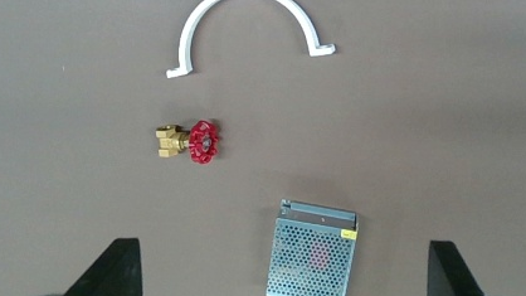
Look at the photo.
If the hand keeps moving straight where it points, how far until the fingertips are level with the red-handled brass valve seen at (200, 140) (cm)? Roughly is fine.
About 40 centimetres
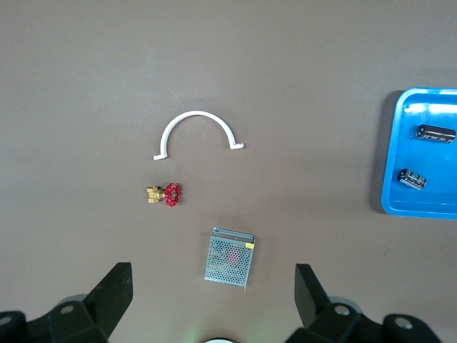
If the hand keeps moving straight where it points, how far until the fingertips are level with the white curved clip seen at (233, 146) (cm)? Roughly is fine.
About 44 centimetres
